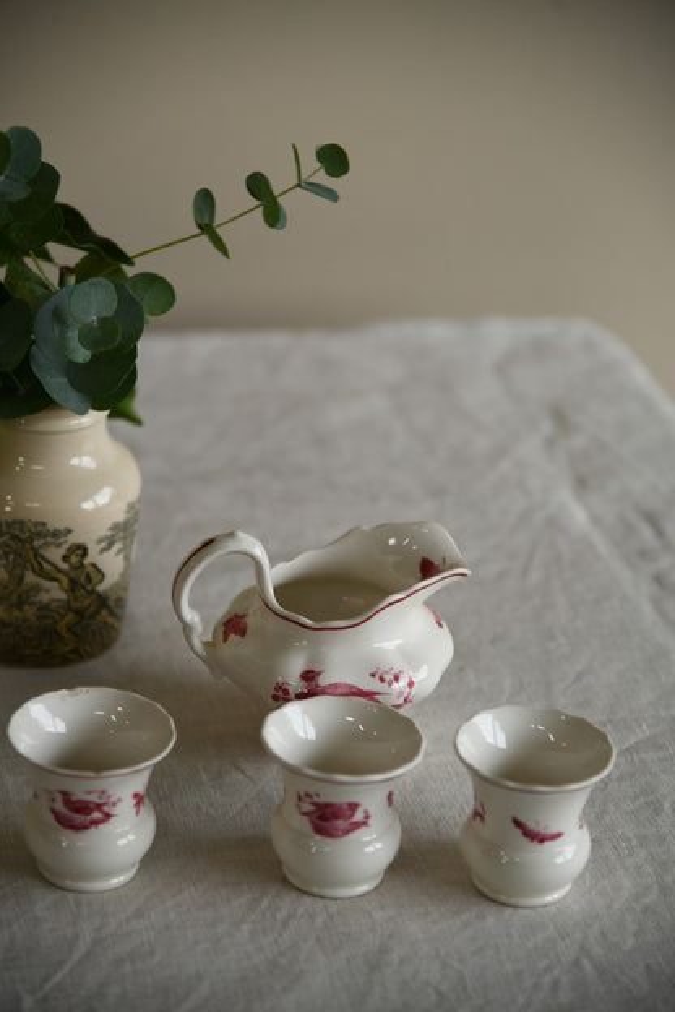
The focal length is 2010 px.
In the real world, how wide is the jug handle at [205, 560] in m? Number only. 0.036
What distance separates the decorative cup base at [521, 899] from the camera in m? Number only. 0.693
Tell me the actual length of the ceramic pot with flared rim at [90, 782]. In m, please. Number only. 0.070
